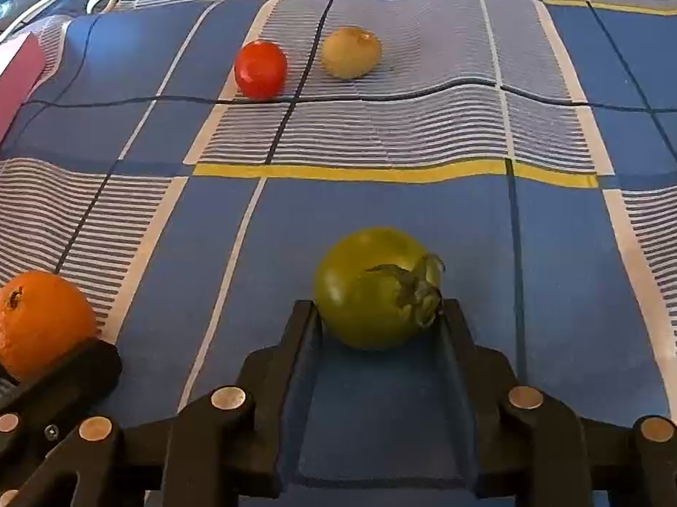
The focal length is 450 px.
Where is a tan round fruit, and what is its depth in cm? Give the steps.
Location: (350, 52)
Edges: (320, 52), (381, 52)
Span in the image = 381 - 320 = 61 px
Physical span ≈ 2.8 cm
Distance from the camera = focal length × physical span / span in the image = 450 × 2.8 / 61 = 20.7 cm
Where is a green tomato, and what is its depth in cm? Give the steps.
Location: (375, 284)
Edges: (313, 288), (437, 288)
Span in the image = 437 - 313 = 124 px
Physical span ≈ 3.1 cm
Distance from the camera = focal length × physical span / span in the image = 450 × 3.1 / 124 = 11.2 cm
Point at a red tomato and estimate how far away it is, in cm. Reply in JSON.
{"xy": [261, 65], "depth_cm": 19.3}
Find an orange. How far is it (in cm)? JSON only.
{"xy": [39, 314], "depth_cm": 10.1}
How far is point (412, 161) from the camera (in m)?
0.165
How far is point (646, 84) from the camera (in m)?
0.189
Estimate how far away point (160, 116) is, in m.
0.202
